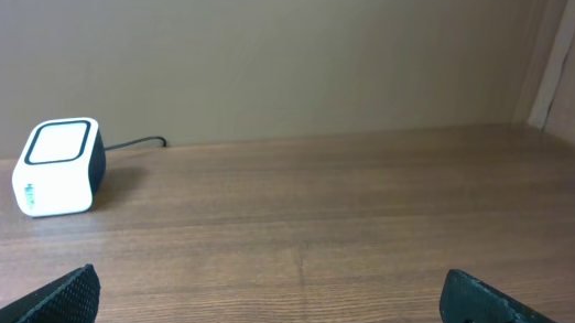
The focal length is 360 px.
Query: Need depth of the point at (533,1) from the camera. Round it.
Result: 0.58 meters
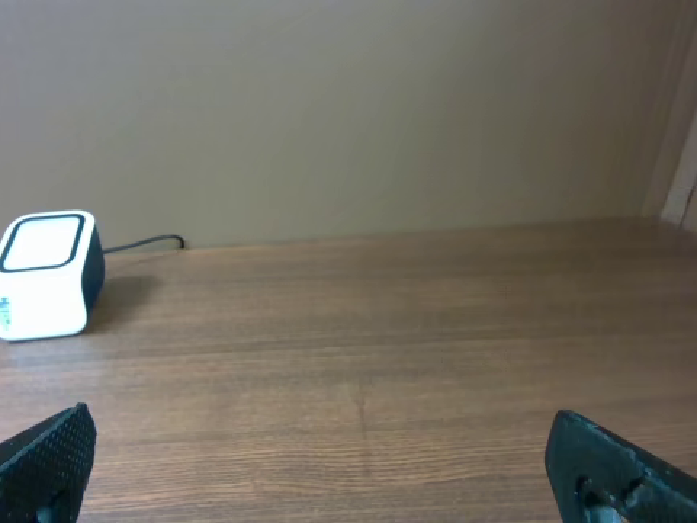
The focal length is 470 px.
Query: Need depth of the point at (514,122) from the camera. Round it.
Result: 0.60 meters
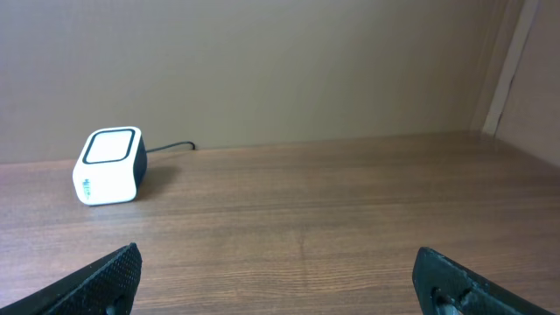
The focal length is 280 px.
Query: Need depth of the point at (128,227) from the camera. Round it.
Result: 0.39 meters
